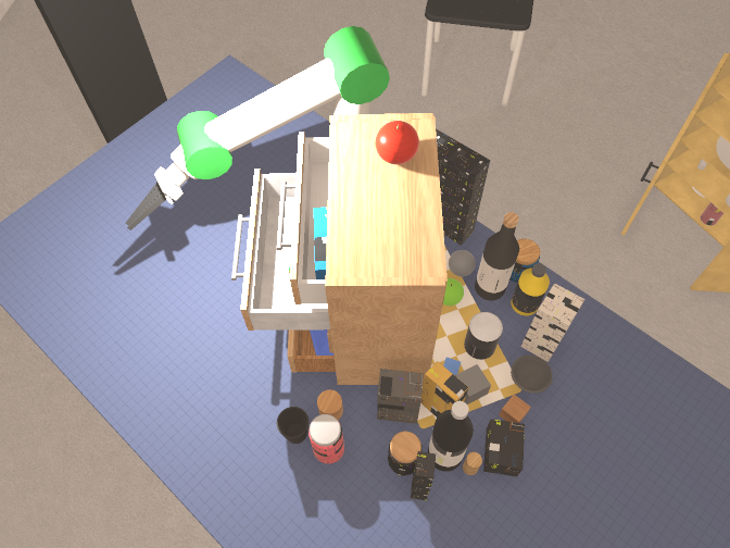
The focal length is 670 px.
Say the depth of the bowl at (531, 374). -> 1.6 m
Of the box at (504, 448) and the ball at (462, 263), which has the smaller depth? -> The box
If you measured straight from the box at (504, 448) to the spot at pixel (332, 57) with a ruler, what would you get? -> 0.9 m
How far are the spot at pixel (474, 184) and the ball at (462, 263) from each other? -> 0.2 m
